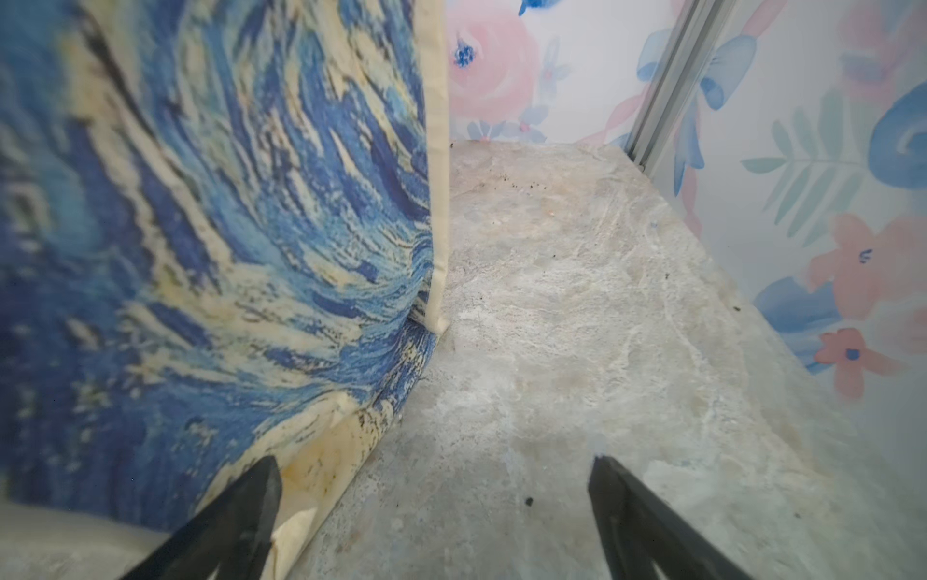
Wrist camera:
<question>Along the gripper's forward direction, how far do the fingertips have left to the bag @ (211, 240)? Tell me briefly.</question>
<answer>Something like 1.0cm.</answer>
<question>How much should the claw move across and up or down to aim at the bag @ (211, 240)? Tell me briefly.</question>
<answer>5.5cm to the left and 6.4cm up.</answer>
